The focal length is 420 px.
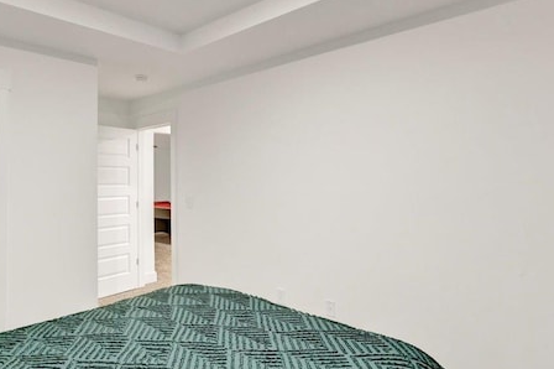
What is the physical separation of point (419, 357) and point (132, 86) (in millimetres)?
3958

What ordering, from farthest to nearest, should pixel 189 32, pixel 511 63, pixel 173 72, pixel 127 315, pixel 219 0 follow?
pixel 173 72 → pixel 189 32 → pixel 219 0 → pixel 511 63 → pixel 127 315

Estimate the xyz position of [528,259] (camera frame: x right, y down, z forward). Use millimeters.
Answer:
(1341, 398, 2292)

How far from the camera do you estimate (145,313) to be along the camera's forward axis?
6.06ft

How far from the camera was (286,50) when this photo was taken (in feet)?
11.1

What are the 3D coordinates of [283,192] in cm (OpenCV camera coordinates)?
(5, 7, 349)

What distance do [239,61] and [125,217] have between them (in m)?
2.43

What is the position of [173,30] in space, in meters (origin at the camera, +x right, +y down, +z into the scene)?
(-0.83, -1.23, 3.30)

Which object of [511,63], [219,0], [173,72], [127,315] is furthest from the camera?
[173,72]

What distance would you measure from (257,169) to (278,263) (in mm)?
833

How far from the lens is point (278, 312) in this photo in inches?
75.2

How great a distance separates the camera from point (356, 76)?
3019 millimetres

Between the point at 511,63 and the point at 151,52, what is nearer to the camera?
the point at 511,63

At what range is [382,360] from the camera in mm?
1393

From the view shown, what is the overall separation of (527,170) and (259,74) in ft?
7.33

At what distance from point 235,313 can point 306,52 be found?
2.24 metres

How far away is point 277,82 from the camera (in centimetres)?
354

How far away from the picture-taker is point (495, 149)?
239 cm

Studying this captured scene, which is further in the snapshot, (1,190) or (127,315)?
(1,190)

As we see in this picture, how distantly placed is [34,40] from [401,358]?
316cm

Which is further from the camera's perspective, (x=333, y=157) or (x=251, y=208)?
(x=251, y=208)

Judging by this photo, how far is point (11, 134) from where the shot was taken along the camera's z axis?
2925mm

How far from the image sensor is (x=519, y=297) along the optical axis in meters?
2.32
